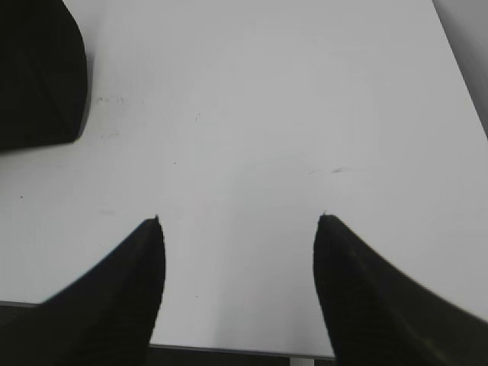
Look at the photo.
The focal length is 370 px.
Prompt: Sideways move to line up with the bag seen at [38, 76], please.
Response: 18.3 centimeters to the left, roughly.

Prompt: Tell me how much farther the gripper must advance to line up with the bag seen at [38, 76].
Response: Something like 25.8 centimeters.

